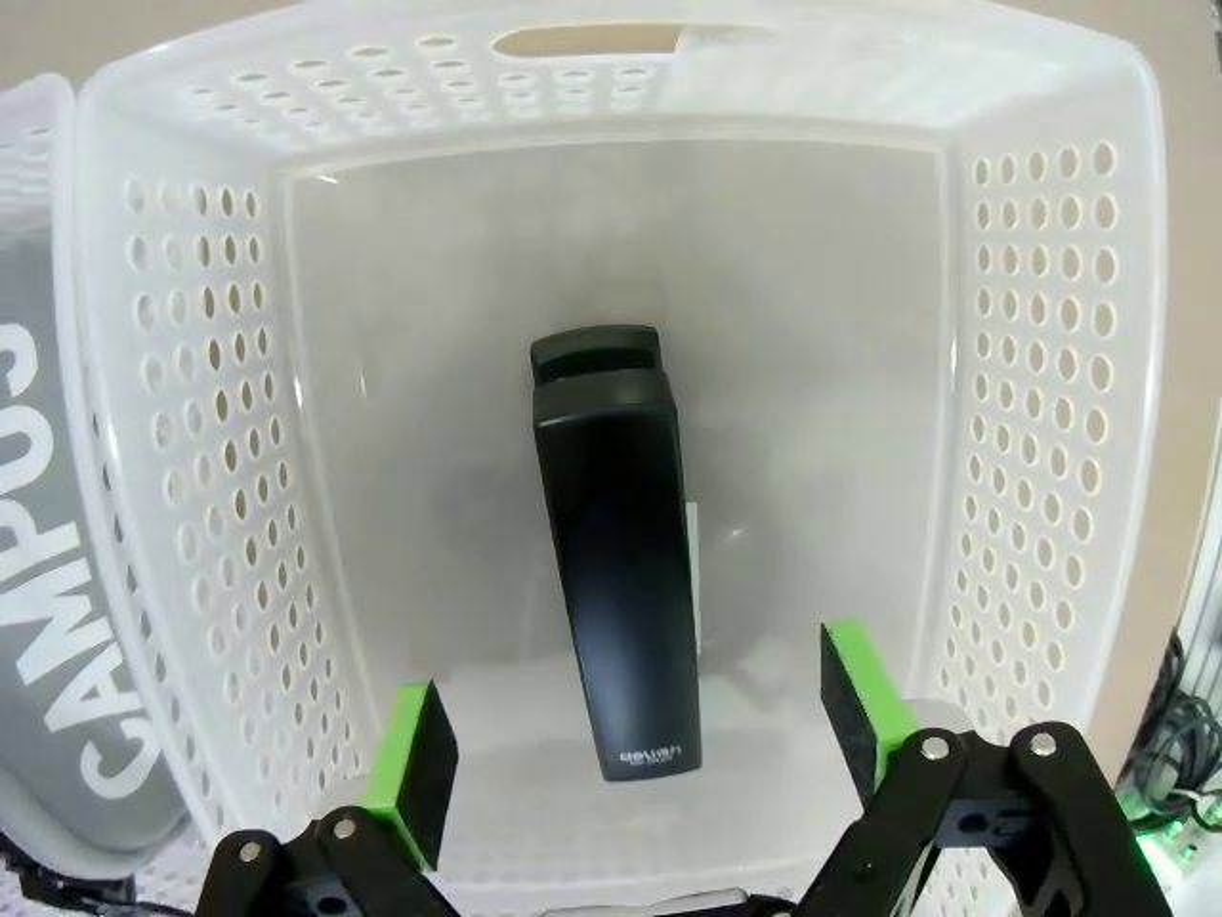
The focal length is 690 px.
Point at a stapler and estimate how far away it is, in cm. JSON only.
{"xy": [615, 553], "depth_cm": 14.2}
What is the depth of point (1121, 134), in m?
0.105
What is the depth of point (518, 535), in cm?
19.2
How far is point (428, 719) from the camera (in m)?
0.132
